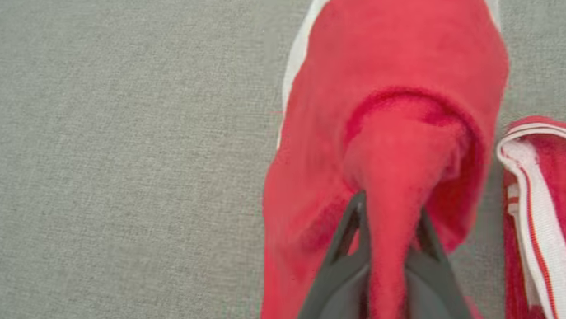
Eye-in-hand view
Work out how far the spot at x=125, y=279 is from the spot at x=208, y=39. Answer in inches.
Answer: About 7.0 in, straight-line.
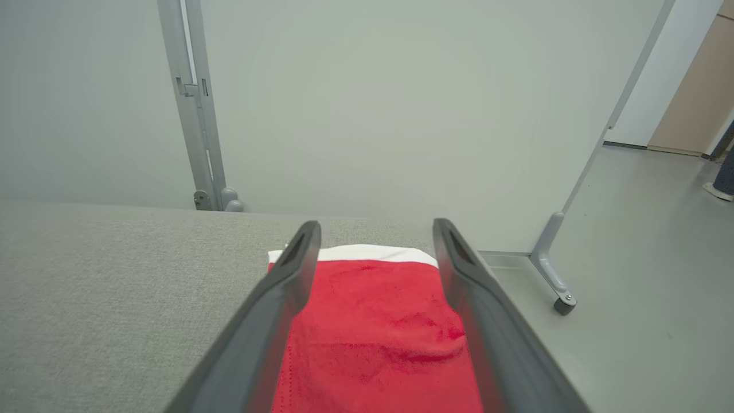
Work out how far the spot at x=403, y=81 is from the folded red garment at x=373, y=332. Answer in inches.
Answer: About 22.7 in, straight-line.
